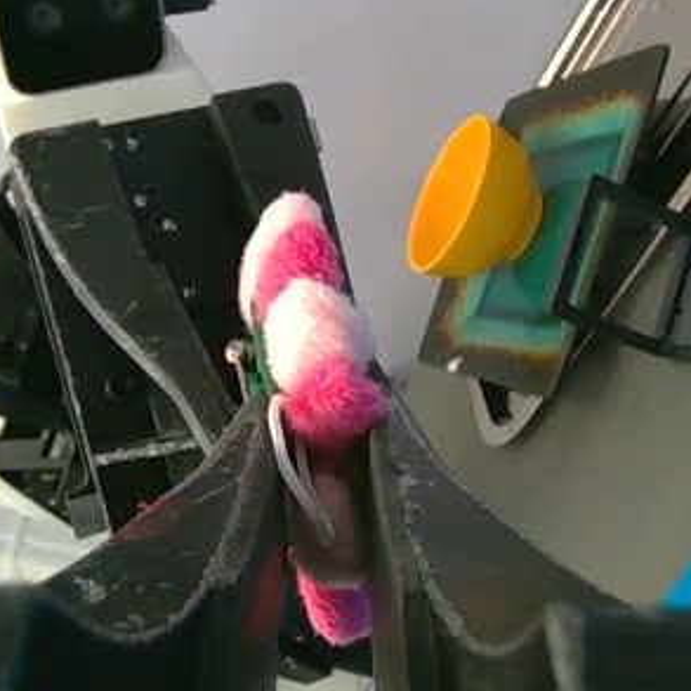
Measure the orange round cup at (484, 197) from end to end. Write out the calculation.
Real size ≈ 9.9 cm
Opposite edges: (444, 277), (514, 138)
Size in pixels = √((514 - 444)² + (277 - 138)²) = 156 px
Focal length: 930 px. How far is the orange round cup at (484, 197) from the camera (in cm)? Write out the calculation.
Depth = focal length · real size / size in pixels = 930 · 9.9 / 156 = 59.0 cm
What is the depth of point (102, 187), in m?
0.20
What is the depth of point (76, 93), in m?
0.23
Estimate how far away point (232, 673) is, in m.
0.06
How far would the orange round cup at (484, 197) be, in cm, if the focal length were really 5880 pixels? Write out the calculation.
Depth = focal length · real size / size in pixels = 5880 · 9.9 / 156 = 373.2 cm
